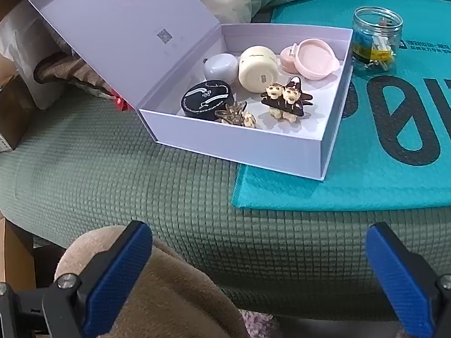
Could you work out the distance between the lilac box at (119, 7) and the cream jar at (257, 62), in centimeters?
Approx. 21.7 centimeters.
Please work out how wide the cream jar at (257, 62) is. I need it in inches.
Approx. 2.1 inches.
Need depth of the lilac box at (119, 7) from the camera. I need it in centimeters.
Approx. 32.0 centimeters.
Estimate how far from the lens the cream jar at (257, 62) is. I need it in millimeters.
Approx. 352 millimeters.
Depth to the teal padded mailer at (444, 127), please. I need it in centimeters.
Approx. 31.4 centimeters.
